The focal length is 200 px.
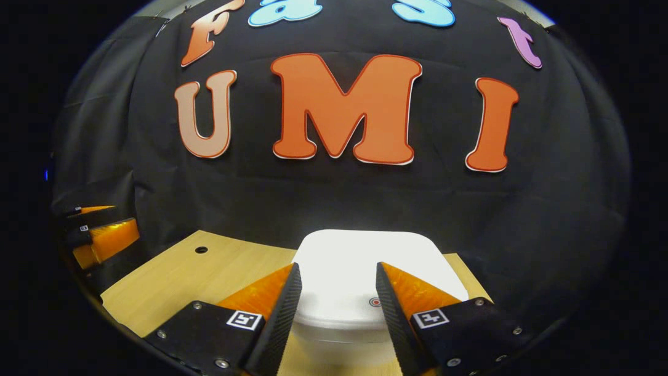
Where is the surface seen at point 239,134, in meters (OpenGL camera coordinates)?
(-0.264, 0.166, -0.483)

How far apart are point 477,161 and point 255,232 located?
71.7 centimetres

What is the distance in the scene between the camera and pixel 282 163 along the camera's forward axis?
0.50m

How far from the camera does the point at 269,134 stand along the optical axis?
471 millimetres

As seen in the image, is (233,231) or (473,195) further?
(233,231)

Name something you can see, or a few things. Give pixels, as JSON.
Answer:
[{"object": "white desktop bin", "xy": [364, 263]}]

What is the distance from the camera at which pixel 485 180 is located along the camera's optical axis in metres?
0.42

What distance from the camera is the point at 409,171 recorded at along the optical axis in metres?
0.45

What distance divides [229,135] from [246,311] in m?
0.54

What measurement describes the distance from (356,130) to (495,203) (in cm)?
46.3

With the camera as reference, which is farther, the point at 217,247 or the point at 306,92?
the point at 217,247

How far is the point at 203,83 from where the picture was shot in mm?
430

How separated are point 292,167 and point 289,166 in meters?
0.01

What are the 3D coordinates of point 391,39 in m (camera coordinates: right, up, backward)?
(0.141, 0.407, -0.332)

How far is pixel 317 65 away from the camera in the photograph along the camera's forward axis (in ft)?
1.25

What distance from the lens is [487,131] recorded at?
37.4cm

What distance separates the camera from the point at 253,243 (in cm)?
64.2
